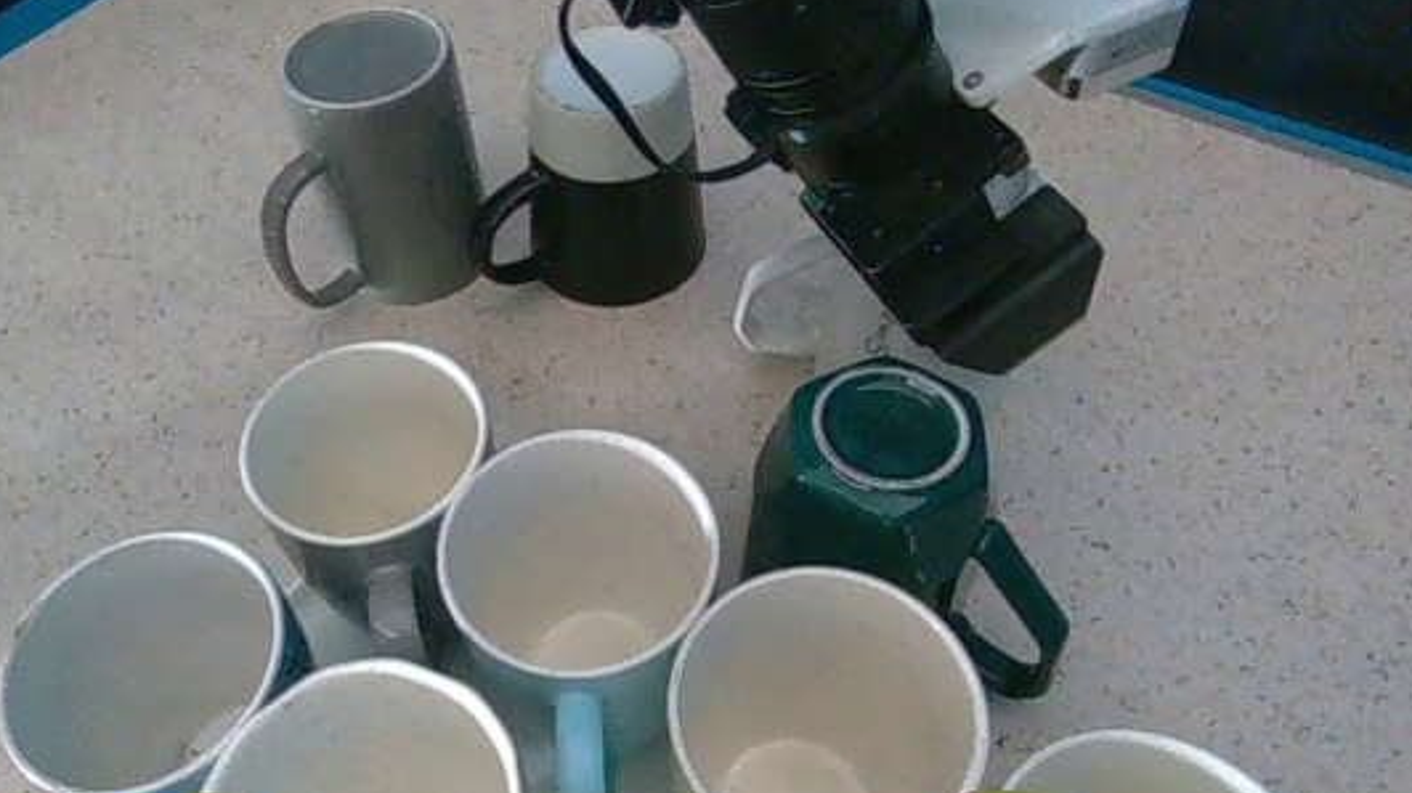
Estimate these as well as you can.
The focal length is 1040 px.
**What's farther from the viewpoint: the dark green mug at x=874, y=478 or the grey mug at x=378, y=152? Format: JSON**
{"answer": "grey mug"}

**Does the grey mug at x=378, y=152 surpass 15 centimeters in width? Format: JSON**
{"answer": false}

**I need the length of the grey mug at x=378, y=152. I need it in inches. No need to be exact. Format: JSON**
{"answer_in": 5}

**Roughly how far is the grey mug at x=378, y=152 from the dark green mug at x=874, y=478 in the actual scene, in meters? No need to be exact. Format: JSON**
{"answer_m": 0.26}

